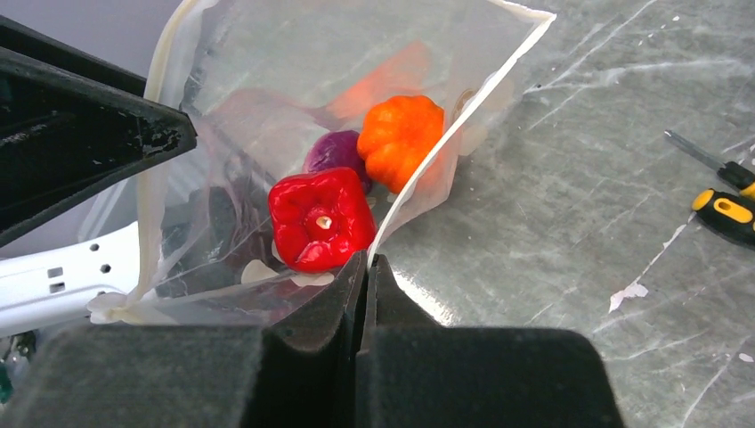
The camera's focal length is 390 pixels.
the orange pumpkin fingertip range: 170 millimetres
